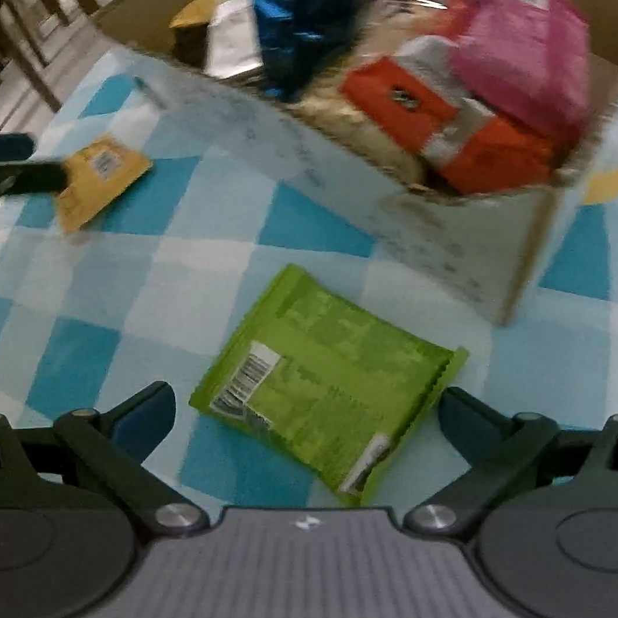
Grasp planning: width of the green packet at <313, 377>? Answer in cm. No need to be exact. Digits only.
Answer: 8
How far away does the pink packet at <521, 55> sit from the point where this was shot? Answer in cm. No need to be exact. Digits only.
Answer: 13
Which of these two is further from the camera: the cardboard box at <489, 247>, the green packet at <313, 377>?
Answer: green packet
